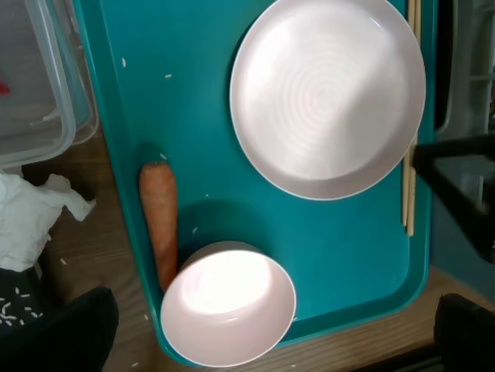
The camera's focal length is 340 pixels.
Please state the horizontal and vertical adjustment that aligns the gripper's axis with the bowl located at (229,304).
47 millimeters left; 182 millimeters down

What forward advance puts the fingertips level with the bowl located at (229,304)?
179 millimeters

